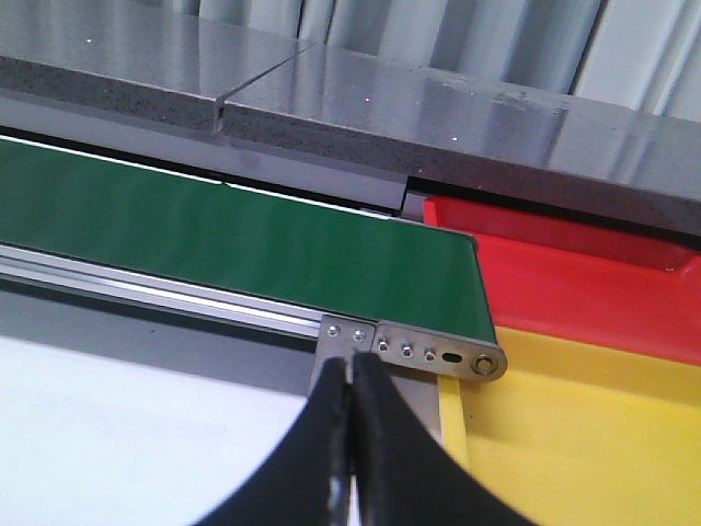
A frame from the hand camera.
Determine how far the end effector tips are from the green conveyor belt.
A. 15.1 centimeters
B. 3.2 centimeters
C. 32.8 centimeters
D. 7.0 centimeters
C
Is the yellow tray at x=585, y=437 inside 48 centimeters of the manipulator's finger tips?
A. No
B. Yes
B
